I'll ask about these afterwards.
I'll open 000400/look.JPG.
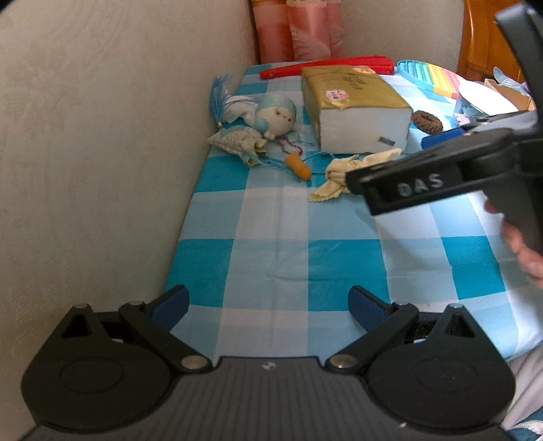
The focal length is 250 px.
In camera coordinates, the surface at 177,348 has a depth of 6.6cm.
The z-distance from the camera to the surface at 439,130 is 25.5cm.
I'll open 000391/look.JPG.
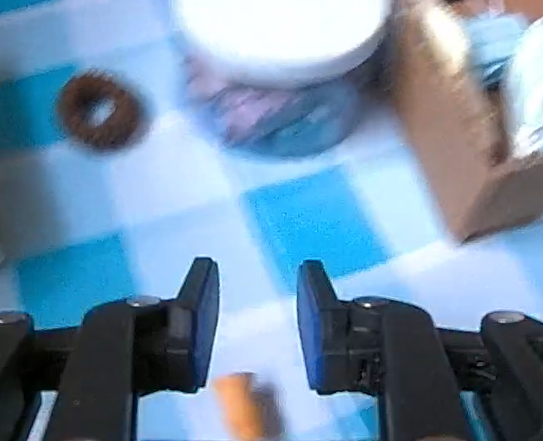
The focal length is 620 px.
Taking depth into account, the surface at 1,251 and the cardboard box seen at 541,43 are 28.5cm apart.
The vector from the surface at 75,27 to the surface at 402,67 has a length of 19.4cm.
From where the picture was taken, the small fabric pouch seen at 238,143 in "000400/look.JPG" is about 24.6cm away.
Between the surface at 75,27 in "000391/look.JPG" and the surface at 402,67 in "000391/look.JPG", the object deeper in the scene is the surface at 75,27 in "000391/look.JPG".
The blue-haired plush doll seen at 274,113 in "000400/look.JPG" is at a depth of 24.9cm.
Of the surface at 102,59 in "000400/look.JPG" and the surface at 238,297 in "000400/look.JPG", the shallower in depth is the surface at 102,59 in "000400/look.JPG".
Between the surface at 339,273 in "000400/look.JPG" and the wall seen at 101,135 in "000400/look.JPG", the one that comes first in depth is the wall seen at 101,135 in "000400/look.JPG".
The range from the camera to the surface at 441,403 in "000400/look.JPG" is 3.7cm.
